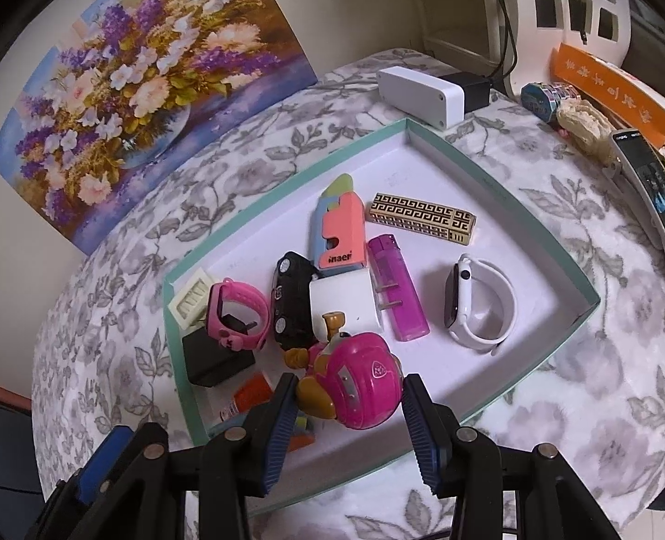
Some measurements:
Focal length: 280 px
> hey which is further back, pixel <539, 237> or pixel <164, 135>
pixel <164, 135>
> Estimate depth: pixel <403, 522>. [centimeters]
12.3
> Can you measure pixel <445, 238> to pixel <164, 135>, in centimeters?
46.1
